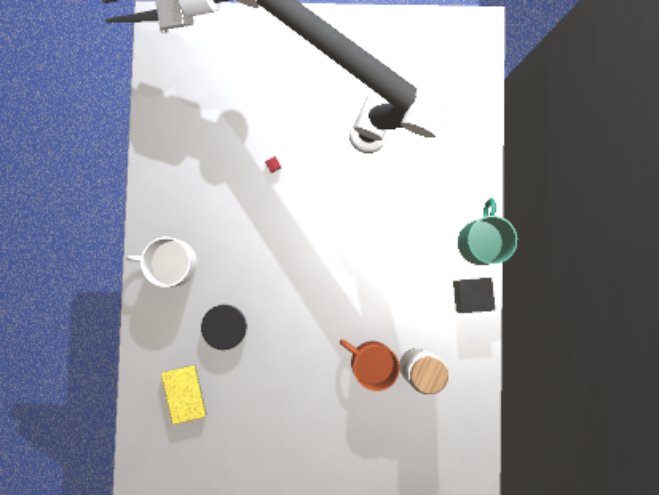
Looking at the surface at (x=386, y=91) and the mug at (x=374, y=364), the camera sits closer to the surface at (x=386, y=91).
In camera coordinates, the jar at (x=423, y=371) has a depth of one hundred twenty-eight centimetres.
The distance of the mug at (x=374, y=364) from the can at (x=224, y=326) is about twenty-nine centimetres.
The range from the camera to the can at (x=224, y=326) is one hundred thirty-nine centimetres.
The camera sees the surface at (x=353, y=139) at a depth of one hundred forty-two centimetres.
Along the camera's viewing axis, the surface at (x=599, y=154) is one hundred thirty-five centimetres out.
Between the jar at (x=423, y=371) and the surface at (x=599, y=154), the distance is fifty centimetres.
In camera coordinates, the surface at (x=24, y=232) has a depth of two hundred thirteen centimetres.
